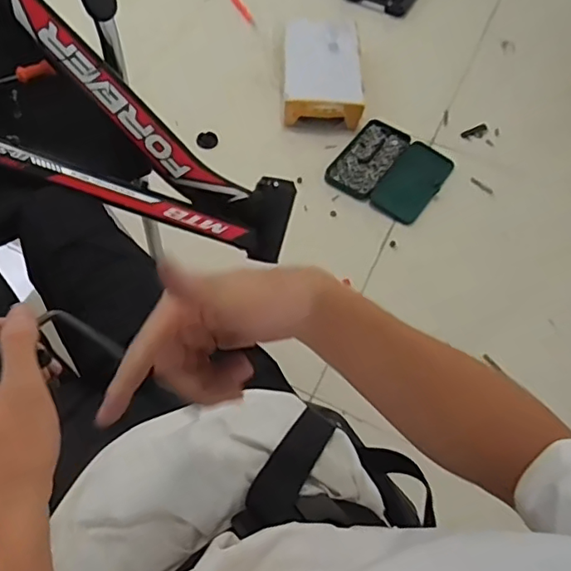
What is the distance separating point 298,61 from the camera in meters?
1.540

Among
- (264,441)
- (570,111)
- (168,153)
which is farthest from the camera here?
(570,111)

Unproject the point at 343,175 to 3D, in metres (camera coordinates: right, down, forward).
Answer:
(0.128, -0.267, 1.454)

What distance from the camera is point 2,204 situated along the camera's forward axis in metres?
0.708

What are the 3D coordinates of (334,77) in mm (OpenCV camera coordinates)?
(110, -536, 1548)

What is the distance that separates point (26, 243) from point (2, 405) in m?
0.441

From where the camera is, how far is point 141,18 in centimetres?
166.4

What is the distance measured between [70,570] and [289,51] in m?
1.434

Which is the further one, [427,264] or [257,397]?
[427,264]

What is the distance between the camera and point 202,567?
31.7cm

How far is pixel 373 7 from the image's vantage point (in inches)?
70.58

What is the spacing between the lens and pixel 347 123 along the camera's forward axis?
59.56 inches

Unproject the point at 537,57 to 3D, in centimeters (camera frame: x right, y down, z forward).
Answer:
(65.9, -61.4, 173.5)

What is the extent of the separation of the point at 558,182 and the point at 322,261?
649mm

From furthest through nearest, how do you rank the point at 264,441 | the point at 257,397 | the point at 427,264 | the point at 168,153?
the point at 427,264
the point at 168,153
the point at 257,397
the point at 264,441

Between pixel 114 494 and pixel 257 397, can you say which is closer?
pixel 114 494

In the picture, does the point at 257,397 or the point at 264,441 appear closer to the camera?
the point at 264,441

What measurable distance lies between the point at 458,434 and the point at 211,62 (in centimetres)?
146.0

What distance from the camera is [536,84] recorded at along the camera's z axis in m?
1.688

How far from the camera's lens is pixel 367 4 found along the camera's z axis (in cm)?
179.4

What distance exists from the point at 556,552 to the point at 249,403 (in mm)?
261

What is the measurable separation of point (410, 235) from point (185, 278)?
1.168m

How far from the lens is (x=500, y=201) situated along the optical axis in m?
1.484
